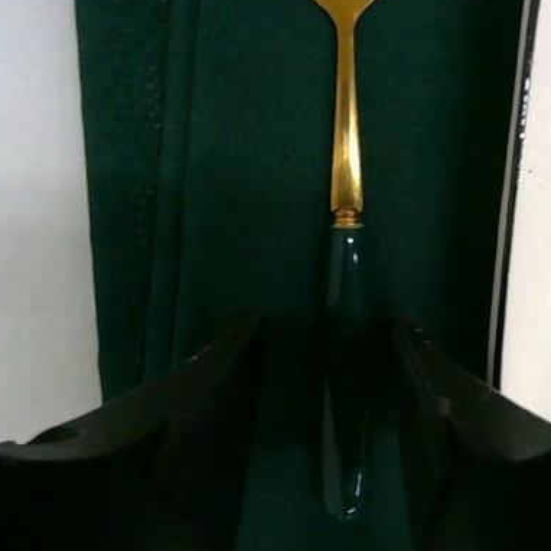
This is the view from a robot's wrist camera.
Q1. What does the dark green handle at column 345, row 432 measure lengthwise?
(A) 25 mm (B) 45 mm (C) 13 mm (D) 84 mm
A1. D

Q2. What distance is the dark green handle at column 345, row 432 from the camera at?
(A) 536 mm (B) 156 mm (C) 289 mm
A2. B

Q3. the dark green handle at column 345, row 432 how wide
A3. 10 mm

